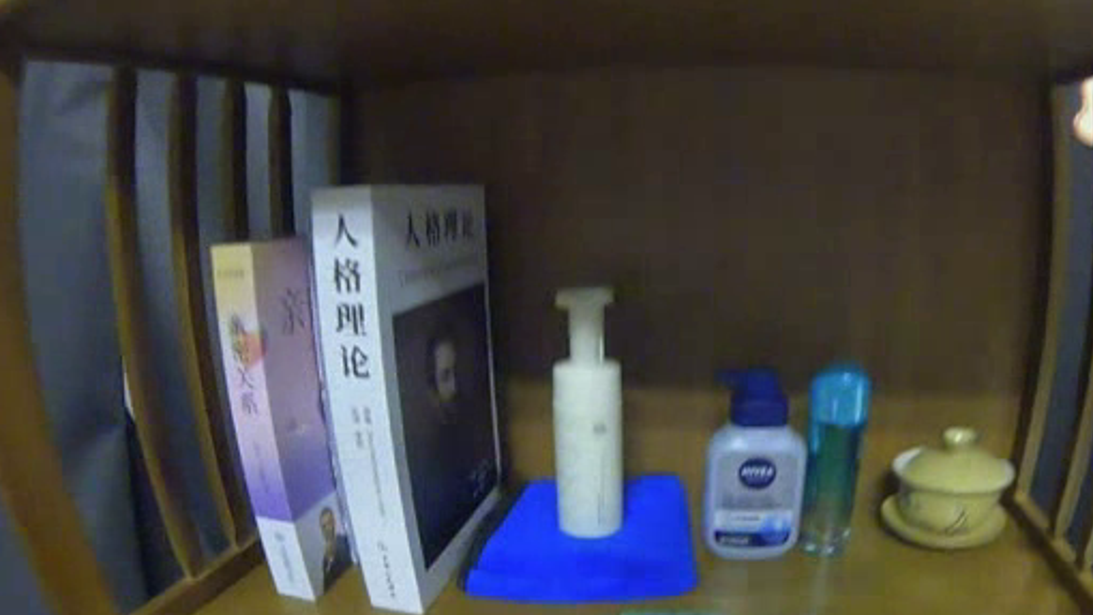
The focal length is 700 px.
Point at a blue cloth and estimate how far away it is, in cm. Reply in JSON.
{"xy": [538, 566], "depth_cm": 39.2}
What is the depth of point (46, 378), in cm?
64.7
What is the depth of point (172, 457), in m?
0.339
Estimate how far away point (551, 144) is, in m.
0.484
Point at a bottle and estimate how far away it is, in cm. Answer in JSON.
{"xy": [757, 453], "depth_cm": 40.5}
